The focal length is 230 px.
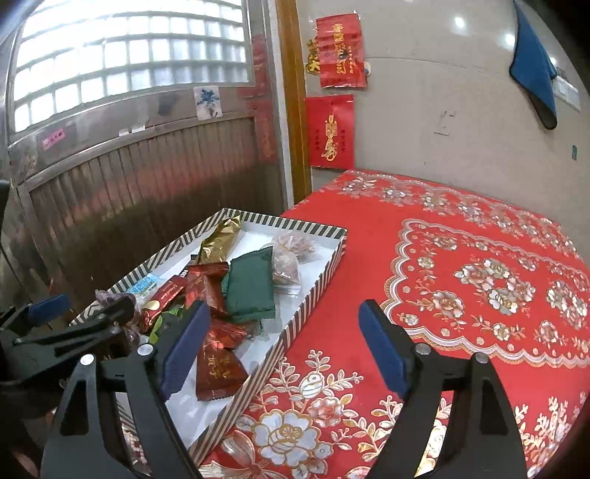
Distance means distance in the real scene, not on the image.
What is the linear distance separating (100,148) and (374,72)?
2.434 ft

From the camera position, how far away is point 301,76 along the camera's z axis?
628mm

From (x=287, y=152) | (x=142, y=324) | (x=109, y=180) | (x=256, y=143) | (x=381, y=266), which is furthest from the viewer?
(x=287, y=152)

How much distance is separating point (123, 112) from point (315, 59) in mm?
629

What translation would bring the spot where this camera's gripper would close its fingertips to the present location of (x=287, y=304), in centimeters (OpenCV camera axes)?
(0.3, 3.2, 11.1)

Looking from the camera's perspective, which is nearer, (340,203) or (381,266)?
(381,266)

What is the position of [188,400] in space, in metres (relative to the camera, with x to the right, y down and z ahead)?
(-0.082, 0.140, 0.151)

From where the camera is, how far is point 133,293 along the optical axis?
9.40 inches

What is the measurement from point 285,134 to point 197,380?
2.355 ft

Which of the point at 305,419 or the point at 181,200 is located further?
the point at 181,200

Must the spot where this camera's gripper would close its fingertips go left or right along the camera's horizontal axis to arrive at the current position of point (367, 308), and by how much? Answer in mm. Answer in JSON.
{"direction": "right", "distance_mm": 41}

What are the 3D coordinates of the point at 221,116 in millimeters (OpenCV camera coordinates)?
(-153, -310, 490)

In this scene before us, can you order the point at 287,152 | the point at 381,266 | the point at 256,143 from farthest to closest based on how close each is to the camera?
the point at 287,152 > the point at 256,143 > the point at 381,266

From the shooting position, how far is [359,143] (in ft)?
2.18

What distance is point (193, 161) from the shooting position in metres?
0.47

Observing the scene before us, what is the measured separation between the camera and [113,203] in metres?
0.34

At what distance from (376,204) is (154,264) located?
43.0cm

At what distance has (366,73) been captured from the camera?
0.53 m

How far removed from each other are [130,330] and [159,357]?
17.7 cm

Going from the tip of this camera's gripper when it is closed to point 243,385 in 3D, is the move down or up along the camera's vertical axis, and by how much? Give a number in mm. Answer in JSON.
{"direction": "down", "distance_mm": 64}

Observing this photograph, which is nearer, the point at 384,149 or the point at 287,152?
the point at 384,149

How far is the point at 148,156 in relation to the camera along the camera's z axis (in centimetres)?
37.7

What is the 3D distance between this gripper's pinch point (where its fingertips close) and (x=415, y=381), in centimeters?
8.6

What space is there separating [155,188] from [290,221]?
0.984ft

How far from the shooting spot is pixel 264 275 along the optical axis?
228mm

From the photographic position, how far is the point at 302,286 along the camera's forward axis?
0.862 ft

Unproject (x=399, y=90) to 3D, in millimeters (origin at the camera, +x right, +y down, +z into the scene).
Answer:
(351, -455, 505)
